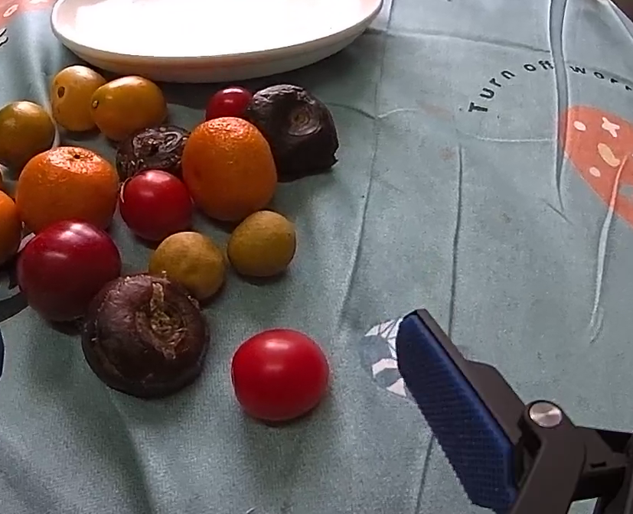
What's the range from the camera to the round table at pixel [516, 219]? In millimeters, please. 207 millimeters
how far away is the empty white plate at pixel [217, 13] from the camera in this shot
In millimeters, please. 333 millimeters
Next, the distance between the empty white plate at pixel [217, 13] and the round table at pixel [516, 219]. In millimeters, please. 277 millimeters
